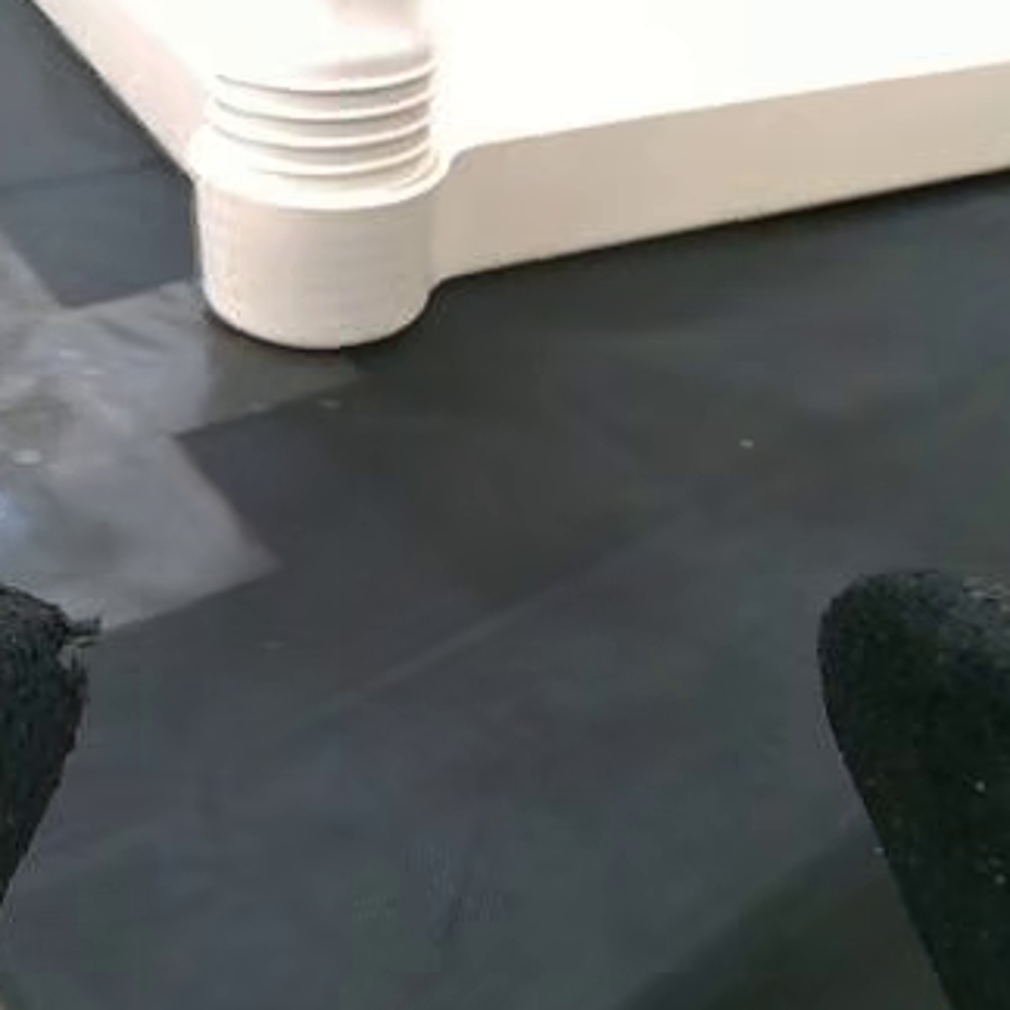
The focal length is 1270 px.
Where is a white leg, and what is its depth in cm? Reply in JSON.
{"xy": [316, 151], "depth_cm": 25.9}
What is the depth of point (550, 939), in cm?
17.1
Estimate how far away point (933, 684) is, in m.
0.09
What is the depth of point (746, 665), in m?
0.21
